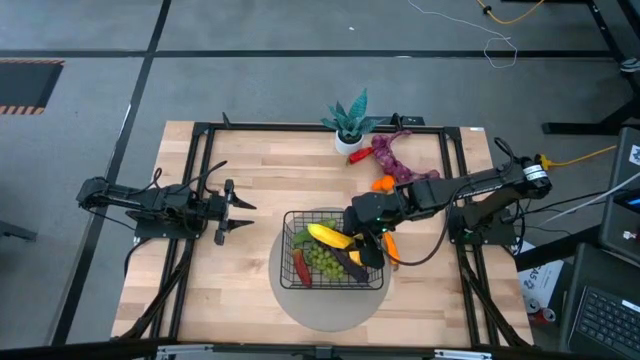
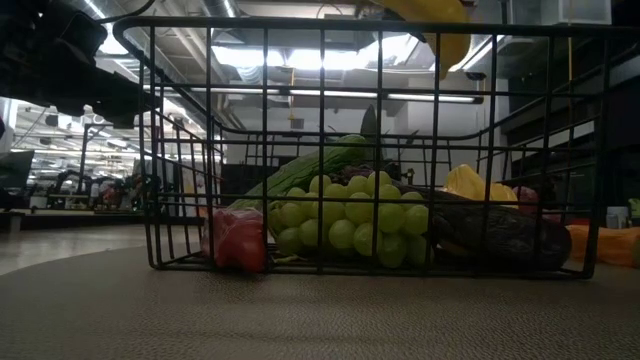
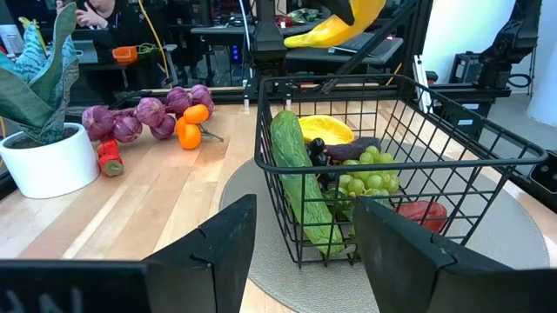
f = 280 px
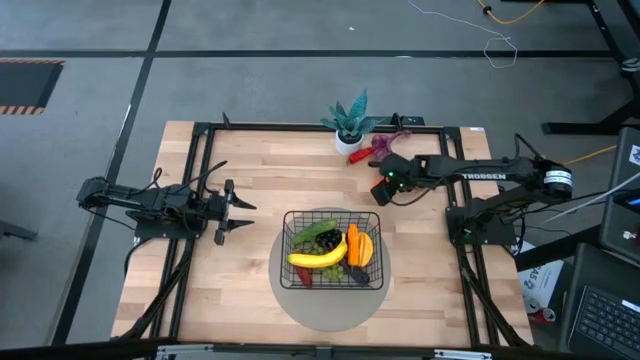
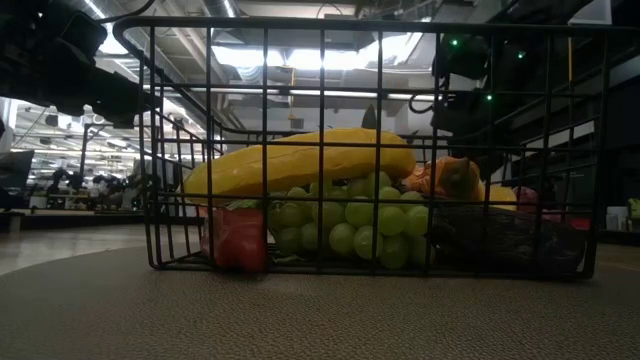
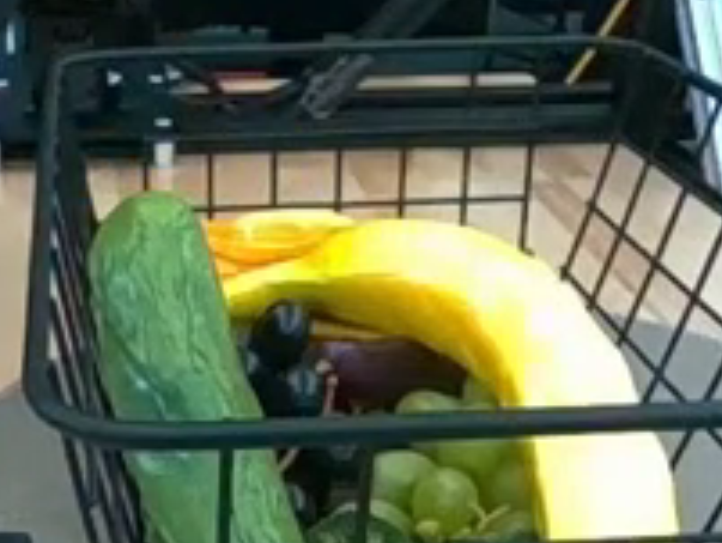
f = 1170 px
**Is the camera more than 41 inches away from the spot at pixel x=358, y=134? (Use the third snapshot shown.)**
no

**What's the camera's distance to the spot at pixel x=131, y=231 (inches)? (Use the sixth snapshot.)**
I'd estimate 12.5 inches.

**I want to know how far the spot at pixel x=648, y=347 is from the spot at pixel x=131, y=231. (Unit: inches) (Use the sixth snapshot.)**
Around 10.8 inches, point to point.

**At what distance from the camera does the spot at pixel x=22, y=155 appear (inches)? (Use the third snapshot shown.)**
I'd estimate 13.9 inches.

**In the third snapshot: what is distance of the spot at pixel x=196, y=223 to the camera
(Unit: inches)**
13.0 inches.

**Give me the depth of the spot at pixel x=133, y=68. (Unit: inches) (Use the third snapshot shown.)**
The spot at pixel x=133, y=68 sits about 78.4 inches away.

